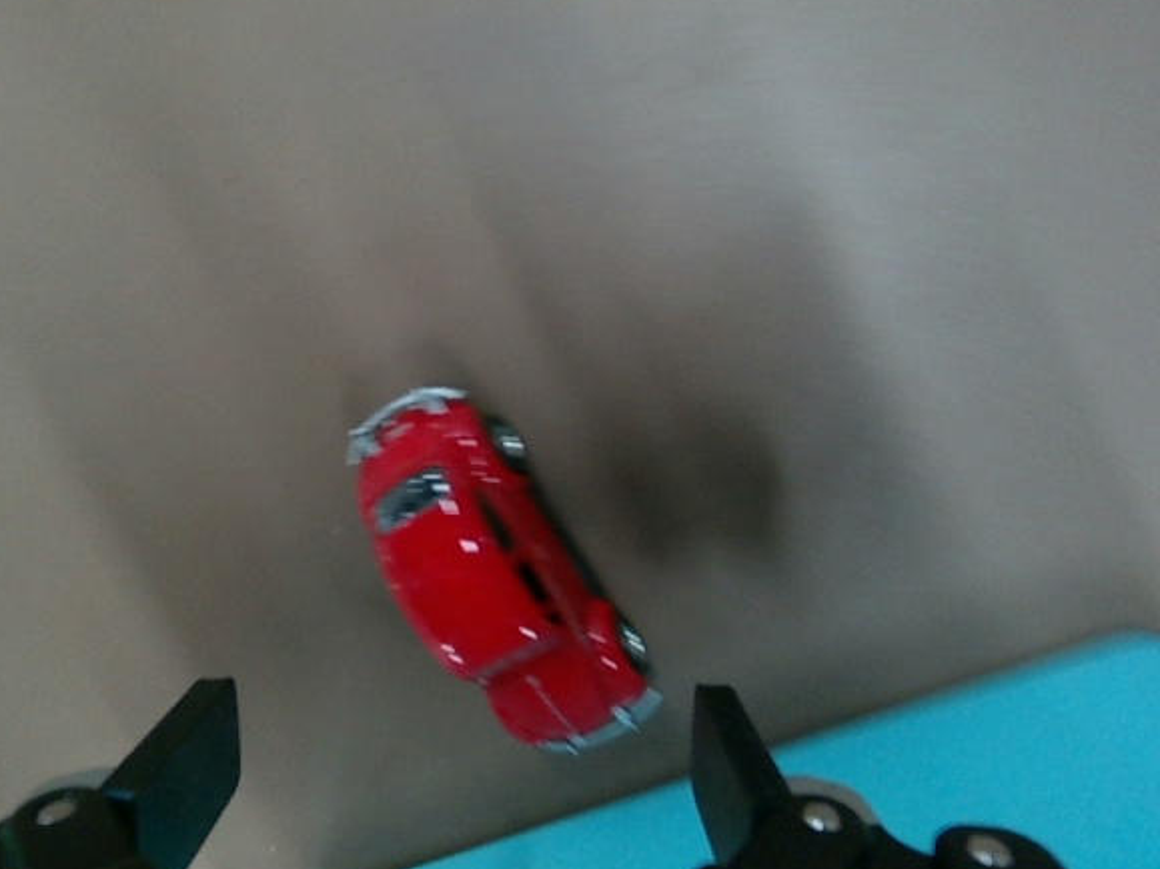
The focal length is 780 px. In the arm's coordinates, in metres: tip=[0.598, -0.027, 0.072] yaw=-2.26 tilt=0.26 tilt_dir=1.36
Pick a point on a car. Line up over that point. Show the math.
Car: pixel (489, 579)
Spot straight below the gripper: (505, 636)
Offset right in the picture ≈ -0.004 m
Offset up in the picture ≈ 0.015 m
Picture right, in the arm's axes = (cos(yaw), sin(yaw)) = (cos(-2.26), sin(-2.26)) = (-0.636, -0.772)
Picture up, in the arm's axes = (-sin(yaw), cos(yaw)) = (0.772, -0.636)
Move = offset right * picture right + offset up * picture up = -0.004 * (-0.636, -0.772) + 0.015 * (0.772, -0.636) = (0.014, -0.006) m
New position = tip + move = (0.598, -0.027) + (0.014, -0.006) = (0.612, -0.033) m
Distance to move = sqrt(0.014^2 + (-0.006)^2) = 0.015 m
Lined up before the move (within 0.02 m)? 0.015 < 0.02, so yes
